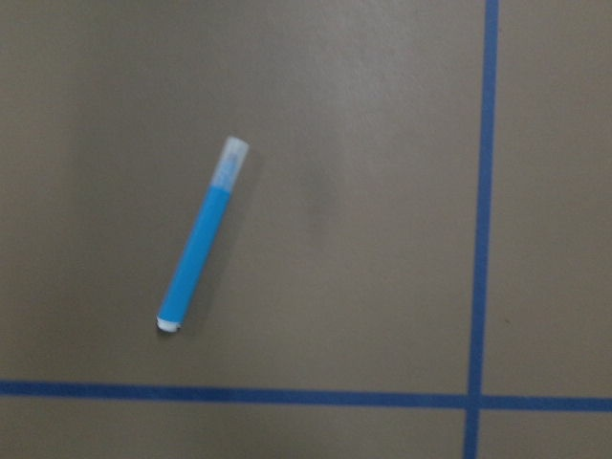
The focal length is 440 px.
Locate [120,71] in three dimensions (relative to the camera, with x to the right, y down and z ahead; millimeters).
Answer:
(-125, -106, 298)

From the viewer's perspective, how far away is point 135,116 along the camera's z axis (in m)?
0.30

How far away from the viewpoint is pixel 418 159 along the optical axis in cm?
30.9

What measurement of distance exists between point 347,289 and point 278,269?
0.159 ft

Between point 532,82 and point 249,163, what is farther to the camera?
point 532,82

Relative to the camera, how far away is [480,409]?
299 millimetres

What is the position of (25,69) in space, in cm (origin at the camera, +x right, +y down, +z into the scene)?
(-18.7, -10.6, 29.3)

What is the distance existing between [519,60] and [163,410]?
0.35 meters

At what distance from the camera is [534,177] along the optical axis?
1.032 ft

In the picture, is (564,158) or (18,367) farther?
(564,158)

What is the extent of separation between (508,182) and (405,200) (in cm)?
7.6

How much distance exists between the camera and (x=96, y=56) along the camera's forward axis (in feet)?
0.97

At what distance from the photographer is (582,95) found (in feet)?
1.06

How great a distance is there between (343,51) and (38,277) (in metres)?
0.26

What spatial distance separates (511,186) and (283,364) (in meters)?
0.20

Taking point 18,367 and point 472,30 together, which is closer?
point 18,367

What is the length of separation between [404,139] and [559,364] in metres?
0.19

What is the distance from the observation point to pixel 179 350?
0.941ft

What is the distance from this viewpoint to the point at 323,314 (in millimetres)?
296

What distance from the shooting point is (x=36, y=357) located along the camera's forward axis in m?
0.28

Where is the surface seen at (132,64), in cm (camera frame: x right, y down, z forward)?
(-11.8, -11.1, 29.8)
